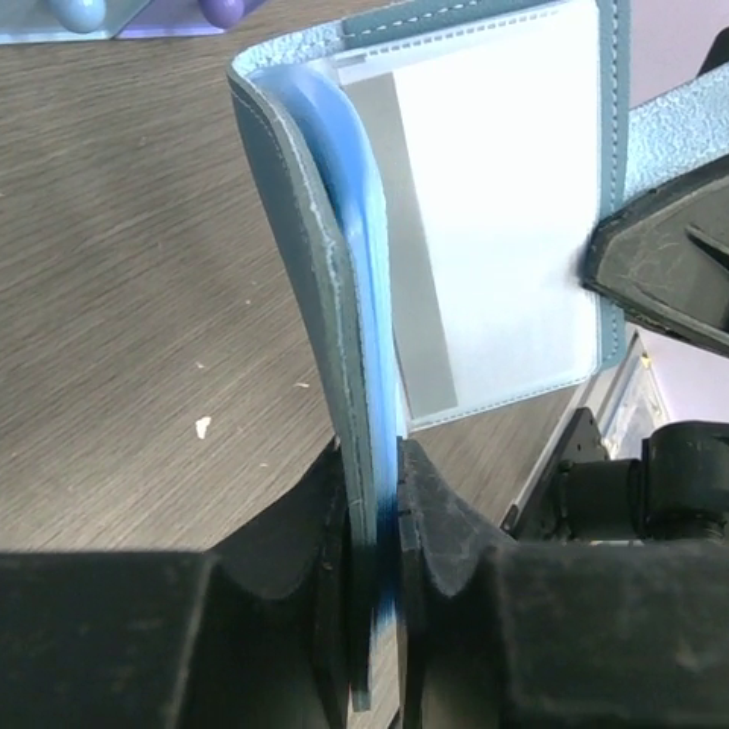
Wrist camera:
**Question:** What lateral correction lines the TCP up with the pale credit card at x=500, y=198?
**Answer:** 2.9 cm to the right

**Question:** depth from camera for the pale credit card at x=500, y=198
**Answer:** 14.3 cm

